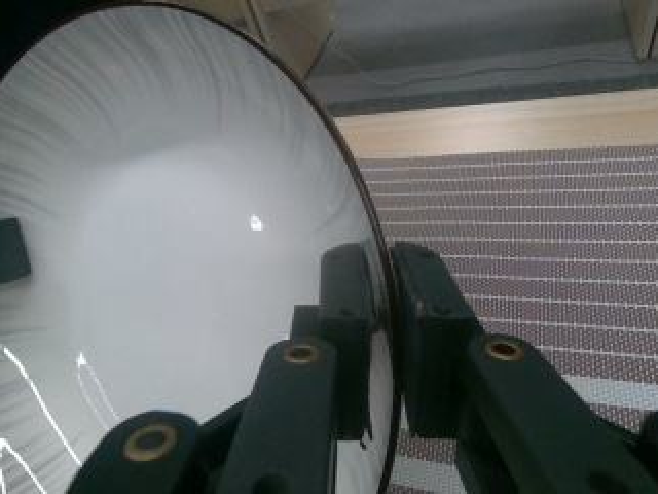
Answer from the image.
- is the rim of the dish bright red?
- no, the rim is dark brown.
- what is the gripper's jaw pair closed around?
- the edge of the white dish
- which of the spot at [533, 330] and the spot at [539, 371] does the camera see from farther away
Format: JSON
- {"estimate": "spot at [533, 330]"}
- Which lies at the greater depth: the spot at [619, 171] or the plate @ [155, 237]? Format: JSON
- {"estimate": "spot at [619, 171]"}
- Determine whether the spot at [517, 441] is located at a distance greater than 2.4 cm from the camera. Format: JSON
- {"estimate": true}
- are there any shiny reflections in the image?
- yes, bright glare on the dish
